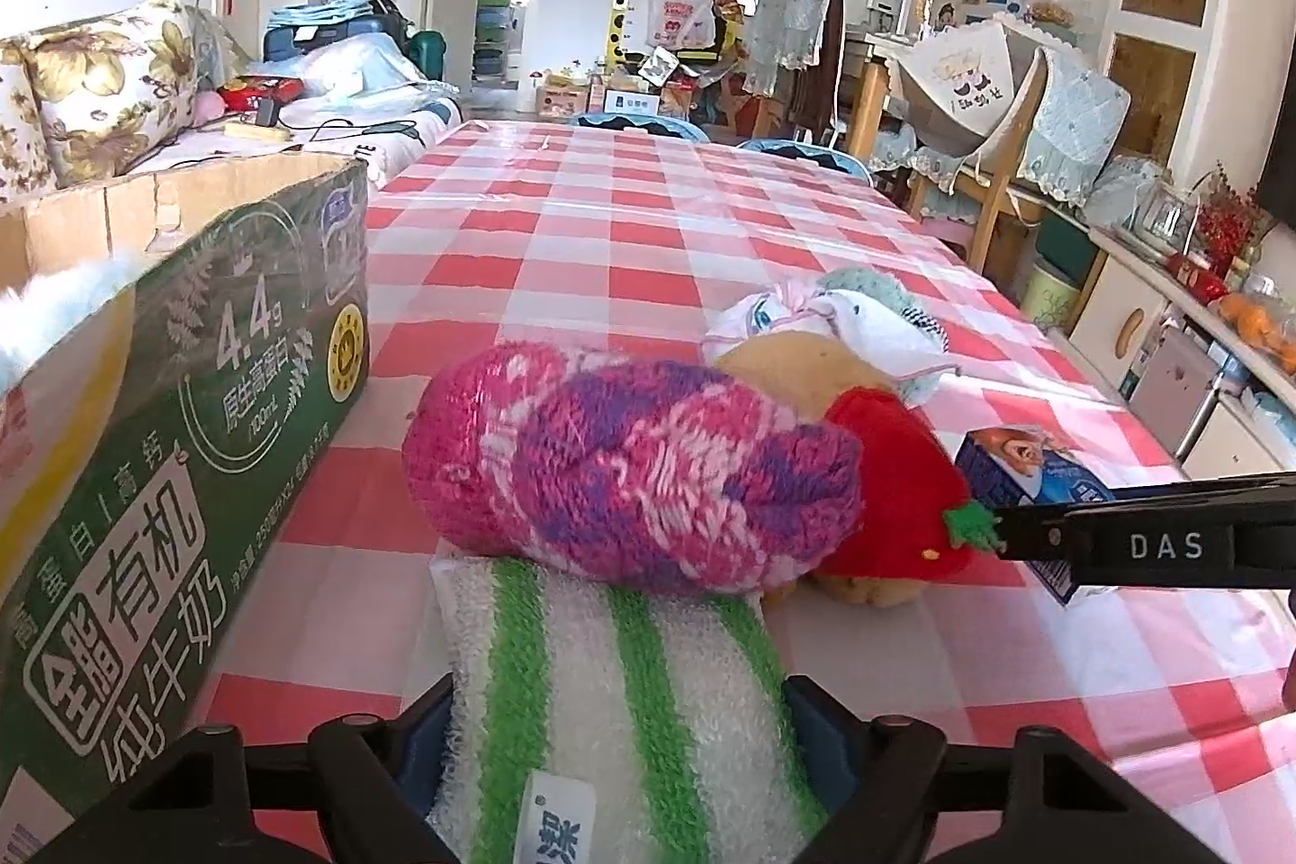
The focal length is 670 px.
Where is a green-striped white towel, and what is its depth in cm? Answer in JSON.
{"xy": [653, 700], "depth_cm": 13.9}
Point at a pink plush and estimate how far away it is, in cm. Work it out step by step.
Pixel: (658, 477)
Edges: (616, 583), (648, 360)
Apparent size = sqrt((648 - 616)**2 + (583 - 360)**2) = 225 px
Physical size ~ 5.3 cm
Distance = focal length * physical size / apparent size = 670 * 5.3 / 225 = 15.8 cm
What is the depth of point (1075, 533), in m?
0.15
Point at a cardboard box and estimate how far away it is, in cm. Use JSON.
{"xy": [118, 505], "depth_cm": 10.9}
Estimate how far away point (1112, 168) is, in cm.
131.4
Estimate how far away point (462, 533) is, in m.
0.17
